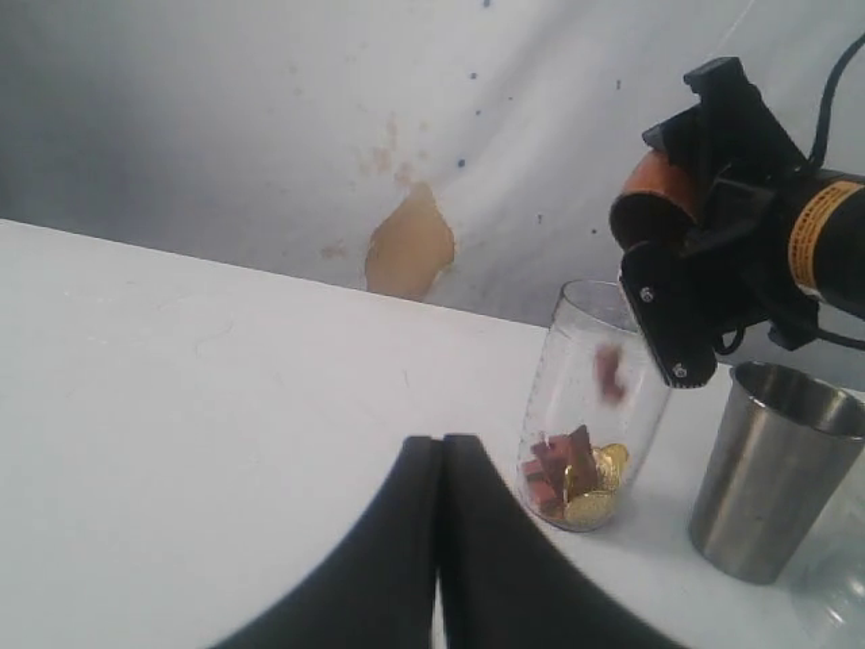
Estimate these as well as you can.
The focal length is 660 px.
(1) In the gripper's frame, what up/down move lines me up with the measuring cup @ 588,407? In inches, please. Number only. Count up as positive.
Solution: -5.2
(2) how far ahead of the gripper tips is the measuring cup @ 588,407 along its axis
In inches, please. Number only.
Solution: 9.8
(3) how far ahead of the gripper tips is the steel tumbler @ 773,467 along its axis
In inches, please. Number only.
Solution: 9.2
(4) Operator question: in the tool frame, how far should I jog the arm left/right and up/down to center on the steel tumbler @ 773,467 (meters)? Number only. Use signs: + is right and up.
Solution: 0.200, -0.162
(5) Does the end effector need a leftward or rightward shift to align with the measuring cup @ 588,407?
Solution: right
